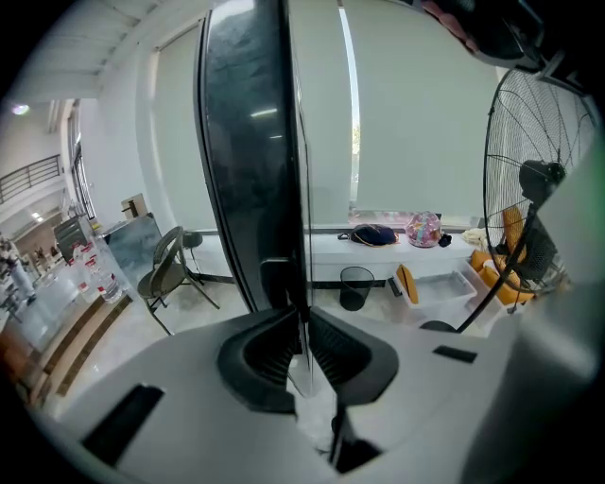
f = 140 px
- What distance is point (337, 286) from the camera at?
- Approximately 112.0 cm
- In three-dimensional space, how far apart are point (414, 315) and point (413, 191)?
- Approximately 89.6 cm
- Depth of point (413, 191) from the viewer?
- Approximately 89.4 cm
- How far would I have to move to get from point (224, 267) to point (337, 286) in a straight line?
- Approximately 98.3 cm
